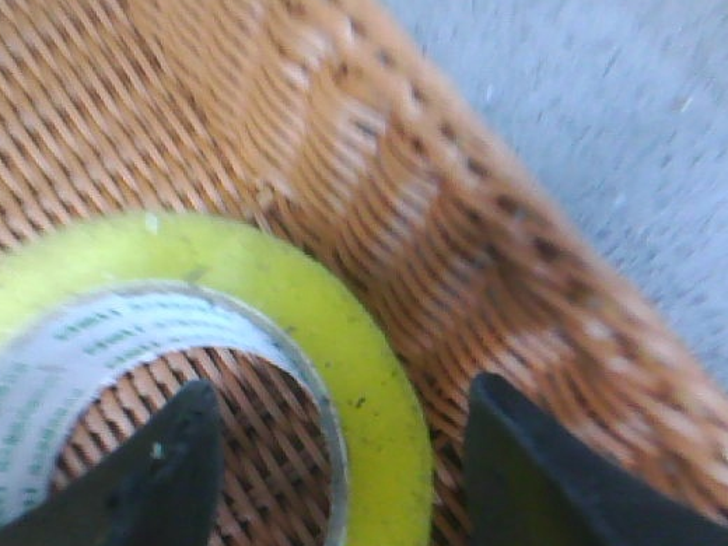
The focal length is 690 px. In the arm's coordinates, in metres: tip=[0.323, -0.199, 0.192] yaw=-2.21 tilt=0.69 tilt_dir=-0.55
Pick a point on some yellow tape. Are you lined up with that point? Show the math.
Yellow tape: pixel (219, 255)
Where the gripper would land if it went straight down: (337, 463)
Gap right in the image ≈ -0.026 m
Gap up in the image ≈ 0.040 m
Image right, in the arm's axes = (cos(yaw), sin(yaw)) = (cos(-2.21), sin(-2.21)) = (-0.597, -0.803)
Image up, in the arm's axes = (-sin(yaw), cos(yaw)) = (0.803, -0.597)
Move = gap right × image right + gap up × image up = -0.026 × (-0.597, -0.803) + 0.040 × (0.803, -0.597) = (0.048, -0.003) m
New position = tip + move = (0.323, -0.199) + (0.048, -0.003) = (0.371, -0.202) m
Distance to move = √(0.048² + (-0.003)²) = 0.048 m
Lined up (within 0.02 m)? 0.048 ≥ 0.02, so no
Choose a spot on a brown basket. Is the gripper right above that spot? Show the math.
Brown basket: pixel (66, 87)
Where the gripper would land if it went straight down: (337, 463)
Gap right in the image ≈ -0.091 m
Gap up in the image ≈ 0.114 m
Image right, in the arm's axes = (cos(yaw), sin(yaw)) = (cos(-2.21), sin(-2.21)) = (-0.597, -0.803)
Image up, in the arm's axes = (-sin(yaw), cos(yaw)) = (0.803, -0.597)
Move = gap right × image right + gap up × image up = -0.091 × (-0.597, -0.803) + 0.114 × (0.803, -0.597) = (0.146, 0.005) m
New position = tip + move = (0.323, -0.199) + (0.146, 0.005) = (0.469, -0.194) m
Distance to move = √(0.146² + 0.005²) = 0.146 m
Lined up (within 0.02 m)? 0.146 ≥ 0.02, so no
